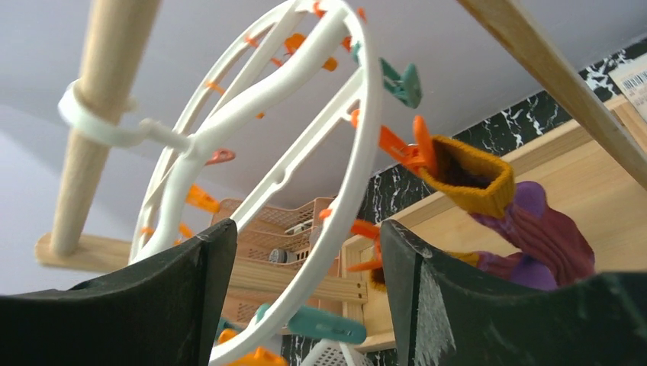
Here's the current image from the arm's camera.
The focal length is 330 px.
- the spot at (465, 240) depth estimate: 22.9 in.
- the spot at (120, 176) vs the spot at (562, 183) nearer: The spot at (562, 183).
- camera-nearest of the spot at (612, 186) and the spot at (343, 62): The spot at (612, 186).
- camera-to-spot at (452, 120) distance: 26.3 in.
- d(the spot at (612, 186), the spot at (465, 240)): 8.7 in.
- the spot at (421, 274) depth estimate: 3.5 in.
